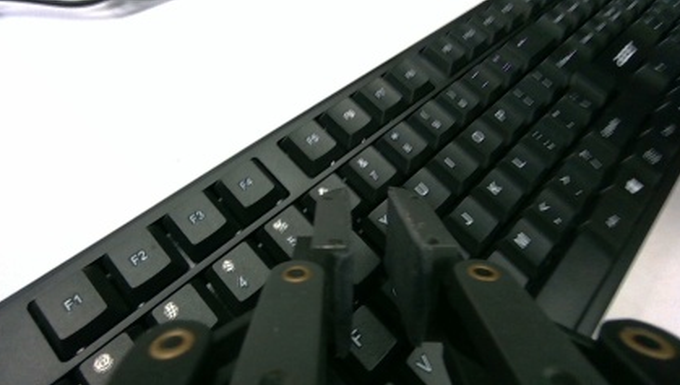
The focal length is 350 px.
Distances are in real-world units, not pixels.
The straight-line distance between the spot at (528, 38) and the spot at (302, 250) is 17 cm.
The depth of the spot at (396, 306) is 10 cm.
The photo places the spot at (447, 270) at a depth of 7 cm.
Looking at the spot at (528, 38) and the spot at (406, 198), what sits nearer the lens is the spot at (406, 198).
